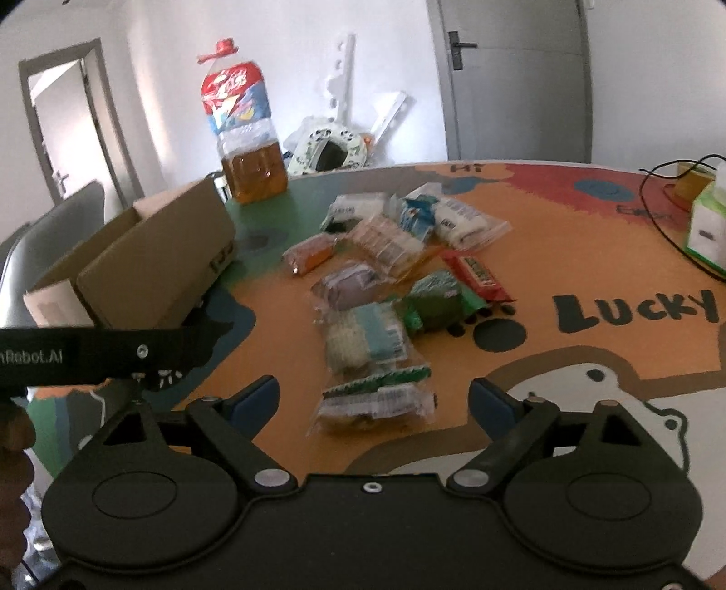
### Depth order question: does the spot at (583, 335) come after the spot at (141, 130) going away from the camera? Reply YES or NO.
NO

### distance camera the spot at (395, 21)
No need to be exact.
1.36 metres

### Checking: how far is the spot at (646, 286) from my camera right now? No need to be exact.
0.22 metres

